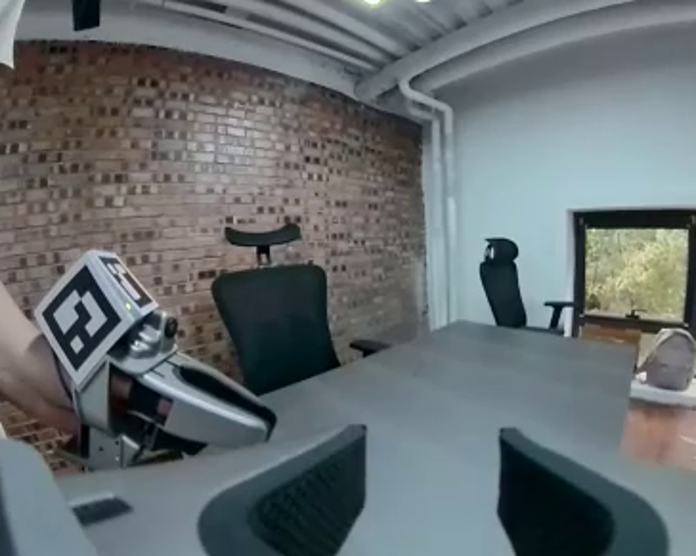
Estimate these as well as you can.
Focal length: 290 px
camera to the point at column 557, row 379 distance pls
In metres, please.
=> 0.61 metres.
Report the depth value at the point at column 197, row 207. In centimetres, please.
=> 160 centimetres.
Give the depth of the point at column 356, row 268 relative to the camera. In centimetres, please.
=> 219 centimetres.
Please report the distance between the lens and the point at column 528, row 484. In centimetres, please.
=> 6 centimetres.
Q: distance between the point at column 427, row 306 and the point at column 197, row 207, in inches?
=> 78 inches.
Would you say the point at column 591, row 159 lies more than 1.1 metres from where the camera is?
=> Yes.
